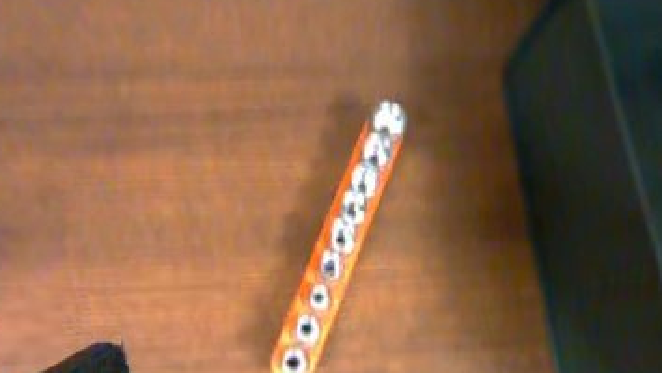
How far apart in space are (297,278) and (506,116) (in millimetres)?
131

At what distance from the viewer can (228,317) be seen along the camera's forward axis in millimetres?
244

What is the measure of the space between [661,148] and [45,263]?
0.951 feet

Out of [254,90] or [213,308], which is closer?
[213,308]

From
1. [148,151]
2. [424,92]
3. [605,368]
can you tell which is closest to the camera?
[605,368]

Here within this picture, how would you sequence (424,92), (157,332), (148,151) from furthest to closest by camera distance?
(424,92) > (148,151) > (157,332)

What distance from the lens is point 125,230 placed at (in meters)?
0.25

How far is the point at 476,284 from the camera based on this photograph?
0.857 ft

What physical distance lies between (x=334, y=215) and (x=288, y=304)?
40mm

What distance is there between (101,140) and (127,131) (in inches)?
0.42

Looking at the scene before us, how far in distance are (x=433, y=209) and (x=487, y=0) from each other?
5.10 inches

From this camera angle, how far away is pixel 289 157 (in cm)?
27.2

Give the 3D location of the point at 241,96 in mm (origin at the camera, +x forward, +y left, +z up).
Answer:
(280, 39, 41)

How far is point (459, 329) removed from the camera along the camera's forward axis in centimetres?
25.3

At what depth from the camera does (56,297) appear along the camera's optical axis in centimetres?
24.0

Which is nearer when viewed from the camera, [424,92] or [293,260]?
[293,260]

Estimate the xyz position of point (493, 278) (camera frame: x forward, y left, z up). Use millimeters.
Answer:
(263, -72, -41)

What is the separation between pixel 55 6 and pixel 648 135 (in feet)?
0.97

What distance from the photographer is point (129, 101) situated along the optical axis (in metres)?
0.27

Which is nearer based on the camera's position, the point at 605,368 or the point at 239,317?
the point at 605,368

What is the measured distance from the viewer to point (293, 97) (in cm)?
28.3

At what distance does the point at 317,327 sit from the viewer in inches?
9.10

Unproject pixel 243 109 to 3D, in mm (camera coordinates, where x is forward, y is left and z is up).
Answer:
(278, 38, 35)
